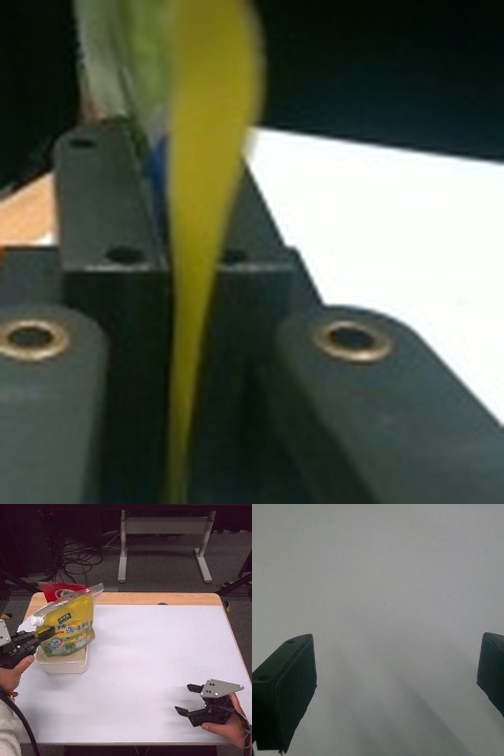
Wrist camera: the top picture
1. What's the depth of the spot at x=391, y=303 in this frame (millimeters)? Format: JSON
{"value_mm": 516}
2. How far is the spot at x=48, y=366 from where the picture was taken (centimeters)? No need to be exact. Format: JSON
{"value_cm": 7}
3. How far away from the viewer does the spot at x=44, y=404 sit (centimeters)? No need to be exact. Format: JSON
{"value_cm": 7}
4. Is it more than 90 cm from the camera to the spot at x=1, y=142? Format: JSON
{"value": true}
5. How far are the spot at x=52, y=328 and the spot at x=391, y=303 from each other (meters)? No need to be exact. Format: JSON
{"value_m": 0.45}
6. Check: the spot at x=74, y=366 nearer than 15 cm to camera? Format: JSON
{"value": true}
